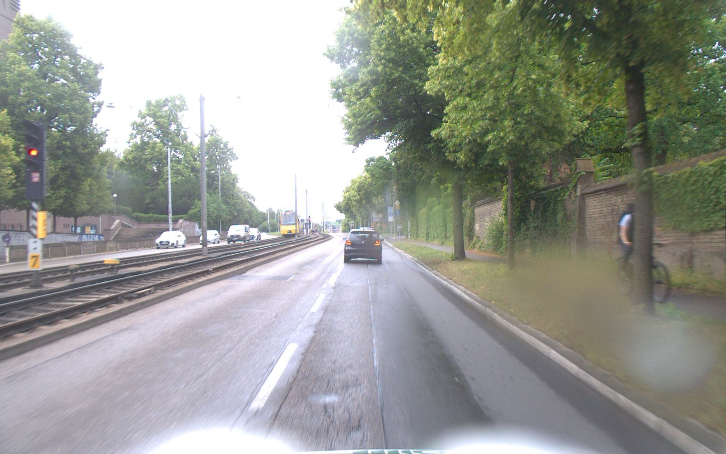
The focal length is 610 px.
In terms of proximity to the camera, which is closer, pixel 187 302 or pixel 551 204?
pixel 187 302

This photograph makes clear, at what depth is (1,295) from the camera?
12.5m

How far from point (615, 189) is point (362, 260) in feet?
38.5

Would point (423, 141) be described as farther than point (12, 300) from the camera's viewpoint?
Yes

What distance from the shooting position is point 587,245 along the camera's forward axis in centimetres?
1895

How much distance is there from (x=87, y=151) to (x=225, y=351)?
41.7 metres

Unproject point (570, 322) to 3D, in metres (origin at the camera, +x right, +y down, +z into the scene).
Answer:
(2.77, 1.31, 8.41)

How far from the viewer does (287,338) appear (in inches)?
329

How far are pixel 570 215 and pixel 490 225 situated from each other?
8855 mm

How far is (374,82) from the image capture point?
63.2ft

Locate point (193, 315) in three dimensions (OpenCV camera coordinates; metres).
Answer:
(-2.91, 1.46, 10.11)

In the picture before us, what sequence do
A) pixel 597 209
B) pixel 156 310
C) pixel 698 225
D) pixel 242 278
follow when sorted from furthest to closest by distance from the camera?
1. pixel 597 209
2. pixel 242 278
3. pixel 698 225
4. pixel 156 310

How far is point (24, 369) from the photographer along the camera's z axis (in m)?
6.43

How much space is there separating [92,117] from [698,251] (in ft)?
135

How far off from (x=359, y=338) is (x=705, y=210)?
334 inches

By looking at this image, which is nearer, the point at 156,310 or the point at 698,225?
the point at 156,310

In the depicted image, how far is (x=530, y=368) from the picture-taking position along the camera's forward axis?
268 inches

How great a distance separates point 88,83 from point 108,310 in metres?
38.7

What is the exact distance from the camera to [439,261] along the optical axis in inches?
874

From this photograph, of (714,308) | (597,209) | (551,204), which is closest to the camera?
(714,308)

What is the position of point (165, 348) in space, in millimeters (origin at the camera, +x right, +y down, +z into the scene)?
(-2521, 1476, 7563)

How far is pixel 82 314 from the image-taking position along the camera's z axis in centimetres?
1054

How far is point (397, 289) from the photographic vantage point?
14.5m
